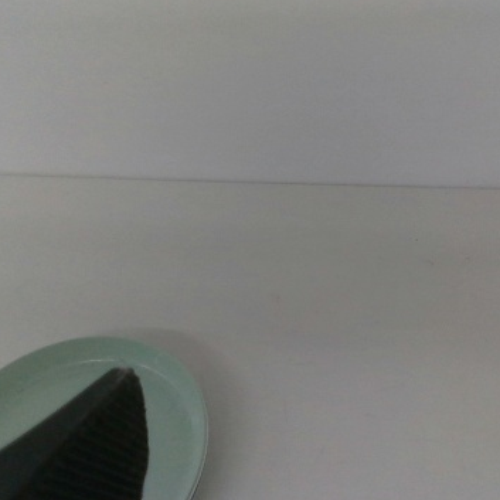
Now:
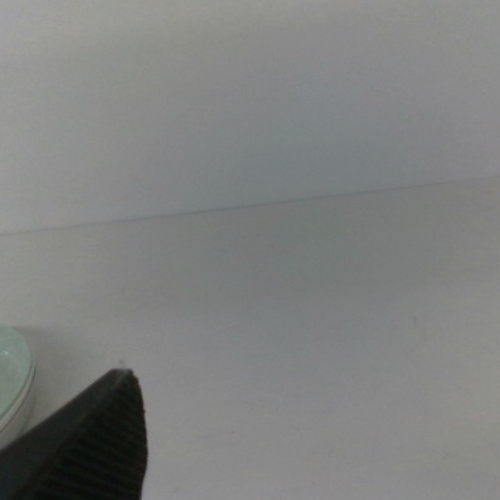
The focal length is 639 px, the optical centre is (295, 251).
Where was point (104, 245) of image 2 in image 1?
[255, 223]
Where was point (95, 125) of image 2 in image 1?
[256, 98]
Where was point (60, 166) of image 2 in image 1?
[214, 132]
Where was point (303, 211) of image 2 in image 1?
[469, 210]
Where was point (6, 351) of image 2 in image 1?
[177, 380]
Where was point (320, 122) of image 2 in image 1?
out of view
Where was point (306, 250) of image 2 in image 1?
[472, 278]
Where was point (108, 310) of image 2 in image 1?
[268, 331]
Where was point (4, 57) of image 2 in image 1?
[165, 22]
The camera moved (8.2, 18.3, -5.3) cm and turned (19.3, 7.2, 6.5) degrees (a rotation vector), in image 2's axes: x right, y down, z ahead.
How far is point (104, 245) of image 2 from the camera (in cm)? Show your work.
Match in image 1: (255, 223)
Lens distortion: small
Without the rotation = (255, 223) rotated by (-19.3, -7.2, -6.5) degrees = (179, 455)
Shift in y = 455 − 245 = 210 px
Pixels from centre = 455 − 251 = 204 px
Depth = (focal length × move down − pixels from centre × move ahead) / shift = (639 × 18.3 − 204 × (-5.3)) / 210 = (11693.7 − (-1081.2)) / 210 = 12774.9 / 210 = 60.8 cm
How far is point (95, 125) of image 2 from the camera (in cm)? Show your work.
Match in image 1: (256, 98)
Lens distortion: small
Without the rotation = (256, 98) rotated by (-19.3, -7.2, -6.5) degrees = (171, 325)
Shift in y = 325 − 125 = 200 px
Pixels from centre = 325 − 251 = 74 px
Depth = (focal length × move down − pixels from centre × move ahead) / shift = (639 × 18.3 − 74 × (-5.3)) / 200 = (11693.7 − (-392.2)) / 200 = 12085.9 / 200 = 60.4 cm
